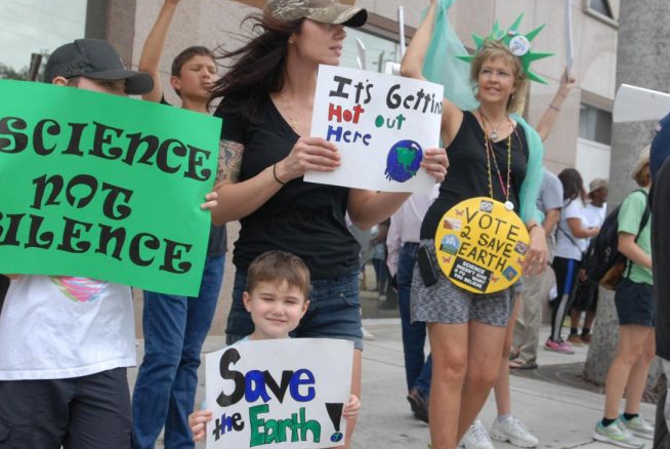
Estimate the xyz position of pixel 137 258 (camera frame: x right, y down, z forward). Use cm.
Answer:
(-58, 10, 266)

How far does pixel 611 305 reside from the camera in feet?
23.3

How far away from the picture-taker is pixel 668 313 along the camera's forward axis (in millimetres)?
3460

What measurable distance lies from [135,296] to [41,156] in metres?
4.45

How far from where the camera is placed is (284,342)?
105 inches

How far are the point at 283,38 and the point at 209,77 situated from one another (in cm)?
105

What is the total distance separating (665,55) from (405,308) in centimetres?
337

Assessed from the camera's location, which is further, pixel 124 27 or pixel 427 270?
pixel 124 27

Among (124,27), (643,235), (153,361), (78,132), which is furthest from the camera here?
(124,27)

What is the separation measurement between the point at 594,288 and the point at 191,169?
818 cm

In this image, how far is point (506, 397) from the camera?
17.0 feet

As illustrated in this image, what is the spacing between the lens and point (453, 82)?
4.25 metres

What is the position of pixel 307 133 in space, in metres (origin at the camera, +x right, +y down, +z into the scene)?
(-0.09, -0.29, 2.91)

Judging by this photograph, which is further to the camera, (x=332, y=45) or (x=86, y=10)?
(x=86, y=10)

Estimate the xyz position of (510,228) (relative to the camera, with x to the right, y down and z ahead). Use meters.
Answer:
(0.79, 0.02, 4.06)

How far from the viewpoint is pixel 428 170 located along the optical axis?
2856mm

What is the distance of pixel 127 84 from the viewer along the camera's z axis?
9.31ft

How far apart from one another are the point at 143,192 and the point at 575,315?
28.3ft

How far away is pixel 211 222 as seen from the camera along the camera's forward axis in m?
2.85

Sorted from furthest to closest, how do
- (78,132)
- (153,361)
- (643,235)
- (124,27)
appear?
(124,27), (643,235), (153,361), (78,132)

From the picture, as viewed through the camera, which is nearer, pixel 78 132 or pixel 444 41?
pixel 78 132

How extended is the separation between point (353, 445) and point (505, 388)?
954 millimetres

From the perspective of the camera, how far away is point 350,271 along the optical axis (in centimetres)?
290
